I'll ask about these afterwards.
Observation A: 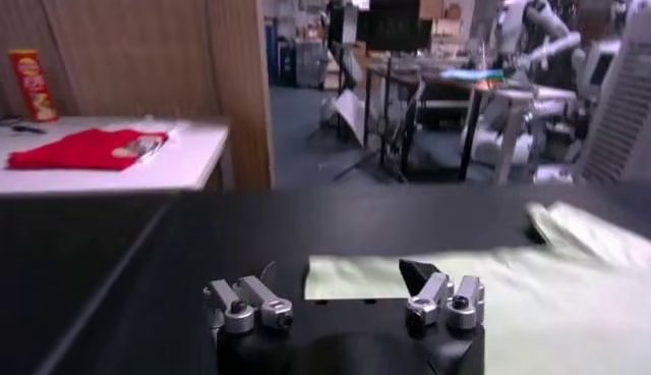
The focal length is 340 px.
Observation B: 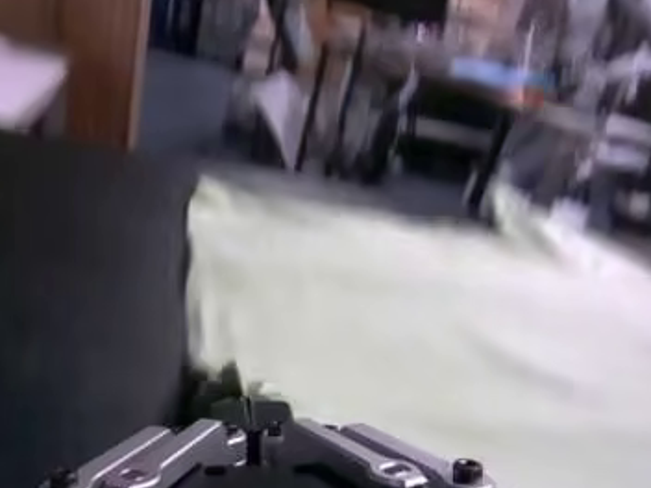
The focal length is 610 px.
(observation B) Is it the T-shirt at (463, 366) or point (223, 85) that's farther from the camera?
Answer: Point (223, 85).
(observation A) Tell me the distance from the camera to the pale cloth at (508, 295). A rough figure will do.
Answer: The depth is 0.38 m.
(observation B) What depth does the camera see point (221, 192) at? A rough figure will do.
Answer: Looks like 0.59 m.
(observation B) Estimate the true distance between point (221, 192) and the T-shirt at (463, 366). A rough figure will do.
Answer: Approximately 0.29 m.
